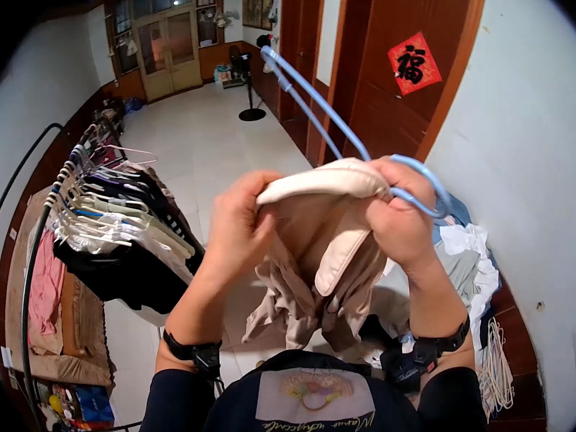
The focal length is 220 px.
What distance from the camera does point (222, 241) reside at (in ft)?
0.67

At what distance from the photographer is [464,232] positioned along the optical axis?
0.67m

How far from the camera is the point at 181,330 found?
237 mm

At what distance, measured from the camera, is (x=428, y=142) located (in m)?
0.85

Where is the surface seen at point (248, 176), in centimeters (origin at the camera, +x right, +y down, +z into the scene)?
(-3.9, -3.8, 21.4)

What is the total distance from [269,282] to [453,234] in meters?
0.73

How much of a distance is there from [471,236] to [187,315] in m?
0.94

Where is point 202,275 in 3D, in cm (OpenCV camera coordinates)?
(-9.2, 6.2, 21.7)

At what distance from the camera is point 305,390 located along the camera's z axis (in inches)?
8.75

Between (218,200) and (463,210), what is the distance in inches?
36.37

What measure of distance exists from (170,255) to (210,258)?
1.355ft

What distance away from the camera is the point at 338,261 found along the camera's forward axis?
0.22 meters

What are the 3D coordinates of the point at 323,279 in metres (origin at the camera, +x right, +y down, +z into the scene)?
(0.039, 0.070, 0.235)

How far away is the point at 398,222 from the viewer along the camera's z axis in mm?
170

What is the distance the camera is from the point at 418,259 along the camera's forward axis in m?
0.17

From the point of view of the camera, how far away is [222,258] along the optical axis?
0.20 meters

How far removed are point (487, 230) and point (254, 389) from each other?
3.213 ft

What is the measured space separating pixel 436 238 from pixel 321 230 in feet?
2.11
